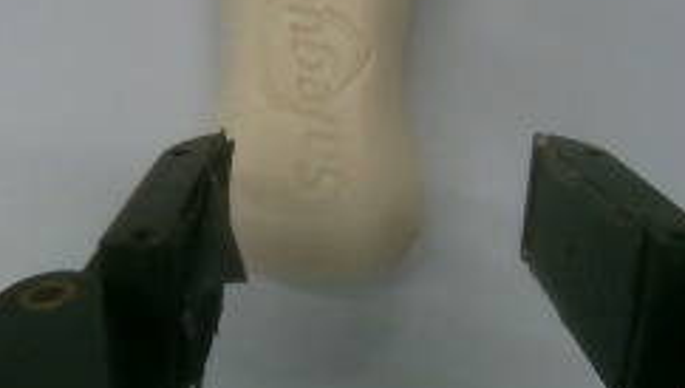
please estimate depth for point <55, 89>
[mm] It's roughly 158mm from the lens.
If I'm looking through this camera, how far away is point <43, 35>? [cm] About 15.6cm from the camera.
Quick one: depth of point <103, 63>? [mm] Close to 156mm.
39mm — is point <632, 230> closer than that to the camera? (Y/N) N
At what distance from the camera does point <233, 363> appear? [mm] Around 166mm.
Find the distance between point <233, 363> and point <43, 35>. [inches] roughly 3.9in
